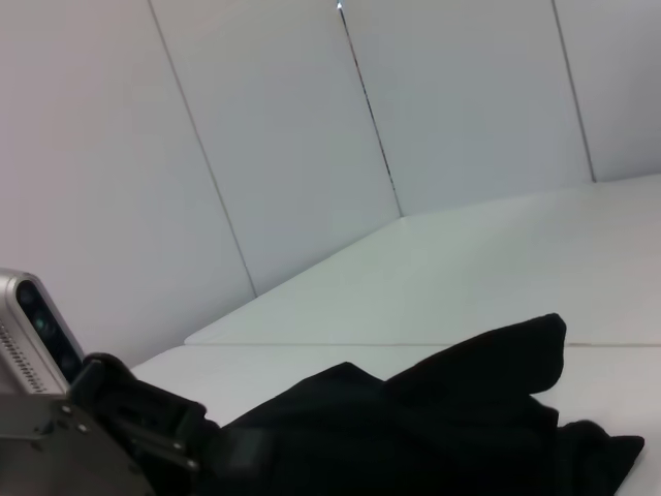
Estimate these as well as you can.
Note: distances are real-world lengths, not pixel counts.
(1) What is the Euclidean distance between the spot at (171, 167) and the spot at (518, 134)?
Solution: It's about 22.6 inches.
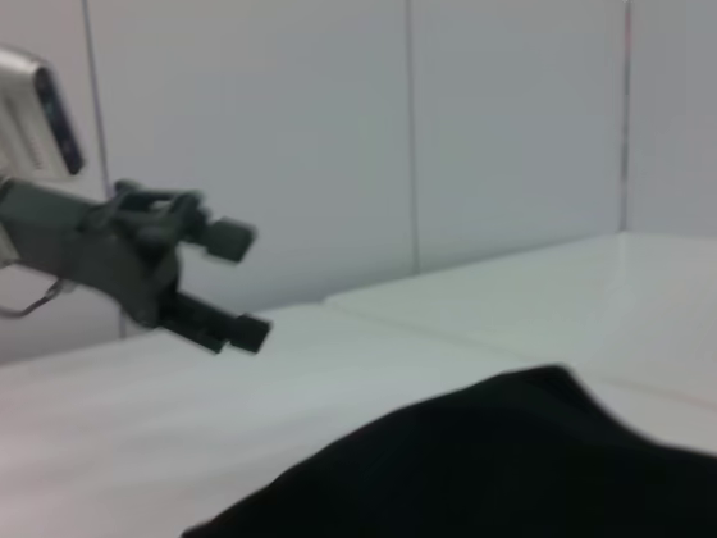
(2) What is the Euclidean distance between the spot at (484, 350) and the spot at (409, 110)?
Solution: It's about 16.1 inches.
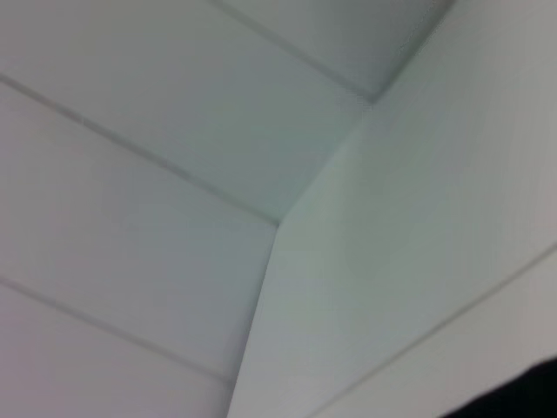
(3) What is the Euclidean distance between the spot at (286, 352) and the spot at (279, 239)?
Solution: It's about 16.4 inches.
